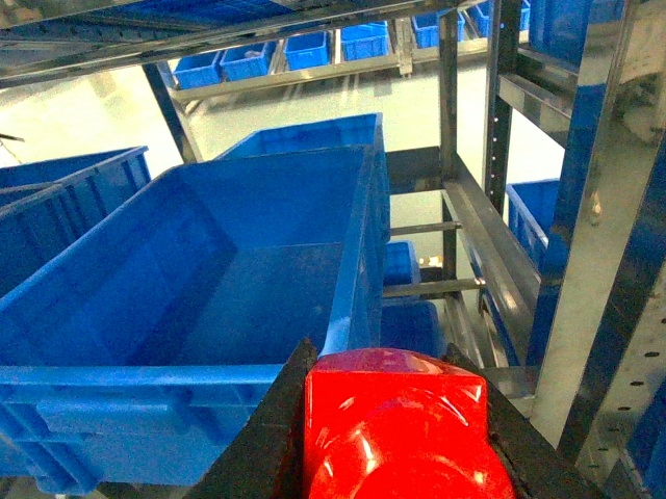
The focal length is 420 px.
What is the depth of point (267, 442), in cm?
6.5
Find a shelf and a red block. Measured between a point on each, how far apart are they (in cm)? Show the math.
Shelf: at (593, 239), depth ≈ 28.1 cm
Red block: at (401, 431), depth ≈ 6.4 cm
Difference in the image plane ≈ 16.8 cm
Depth difference = 28.1 − 6.4 = 21.7 cm
Distance = √(difference in the image plane² + depth difference²) = √(16.8² + 21.7²) = 27.4 cm
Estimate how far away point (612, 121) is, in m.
0.23
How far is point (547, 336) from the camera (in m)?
0.37
